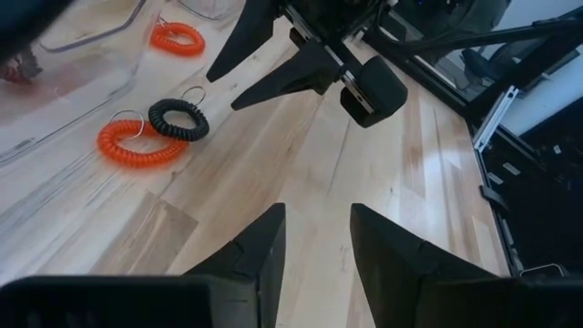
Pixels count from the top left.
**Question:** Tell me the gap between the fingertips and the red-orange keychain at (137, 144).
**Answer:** 16.7 cm.

